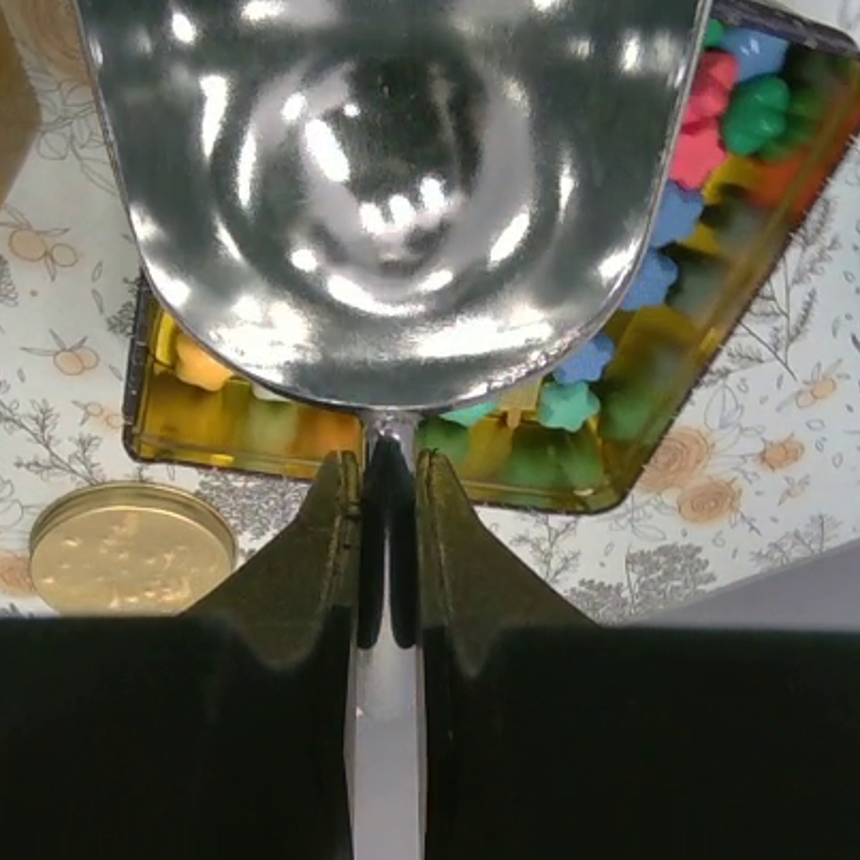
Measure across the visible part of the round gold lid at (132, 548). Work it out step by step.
Actual span ≈ 8.1 cm
Edges: (30, 548), (235, 548)
Apparent span = 235 − 30 = 205 px
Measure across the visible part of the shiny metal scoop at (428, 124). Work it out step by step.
Actual span ≈ 6.7 cm
Edges: (107, 124), (675, 124)
Apparent span = 675 − 107 = 568 px
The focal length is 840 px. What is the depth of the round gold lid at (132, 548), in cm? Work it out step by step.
Depth = focal length × actual span / apparent span = 840 × 8.1 / 205 = 33.2 cm
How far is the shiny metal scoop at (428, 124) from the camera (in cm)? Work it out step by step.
Depth = focal length × actual span / apparent span = 840 × 6.7 / 568 = 9.9 cm
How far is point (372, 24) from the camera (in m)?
0.094
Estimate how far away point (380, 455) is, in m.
0.121
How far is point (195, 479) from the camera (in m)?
0.336
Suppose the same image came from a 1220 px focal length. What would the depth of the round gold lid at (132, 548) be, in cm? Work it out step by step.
Depth = focal length × actual span / apparent span = 1220 × 8.1 / 205 = 48.2 cm
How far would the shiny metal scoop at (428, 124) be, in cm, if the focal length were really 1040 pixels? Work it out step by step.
Depth = focal length × actual span / apparent span = 1040 × 6.7 / 568 = 12.3 cm
